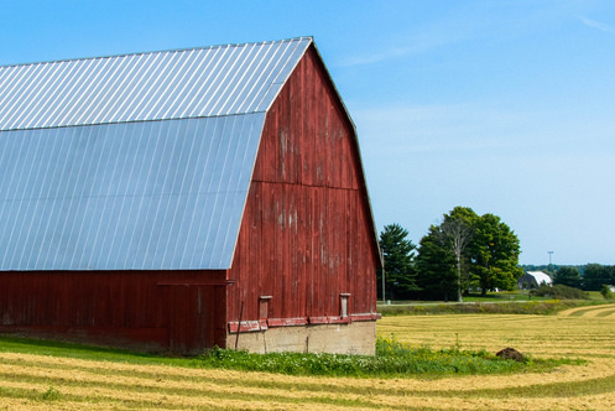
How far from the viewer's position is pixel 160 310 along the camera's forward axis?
35480 mm

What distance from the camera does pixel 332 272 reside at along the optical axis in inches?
1635

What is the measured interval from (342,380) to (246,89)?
13.0 m

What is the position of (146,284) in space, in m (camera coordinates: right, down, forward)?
(-5.31, 2.59, 35.76)

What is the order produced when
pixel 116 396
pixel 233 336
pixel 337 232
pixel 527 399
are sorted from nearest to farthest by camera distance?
pixel 116 396, pixel 527 399, pixel 233 336, pixel 337 232

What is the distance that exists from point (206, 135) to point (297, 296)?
6.60m

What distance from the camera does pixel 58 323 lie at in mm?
36775

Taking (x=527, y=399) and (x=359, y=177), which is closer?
(x=527, y=399)

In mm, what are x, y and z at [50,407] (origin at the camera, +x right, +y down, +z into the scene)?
(-4864, 3828, 20175)

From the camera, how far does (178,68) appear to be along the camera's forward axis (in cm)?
4201

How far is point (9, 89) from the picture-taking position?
4400cm

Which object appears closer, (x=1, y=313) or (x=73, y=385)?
(x=73, y=385)

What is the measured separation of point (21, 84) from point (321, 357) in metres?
18.3

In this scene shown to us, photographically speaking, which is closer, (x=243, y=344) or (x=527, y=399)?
(x=527, y=399)

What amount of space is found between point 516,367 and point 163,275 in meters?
11.9

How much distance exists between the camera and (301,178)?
39.9m

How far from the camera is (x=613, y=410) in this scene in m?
25.6

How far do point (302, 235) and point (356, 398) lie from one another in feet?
48.5

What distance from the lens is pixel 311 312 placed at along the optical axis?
39950 millimetres

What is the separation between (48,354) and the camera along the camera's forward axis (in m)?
32.2

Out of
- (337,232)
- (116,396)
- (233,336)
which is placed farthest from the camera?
(337,232)

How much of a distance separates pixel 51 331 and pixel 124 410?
1712 centimetres

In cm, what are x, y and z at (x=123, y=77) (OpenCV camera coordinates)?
(-718, -500, 4244)
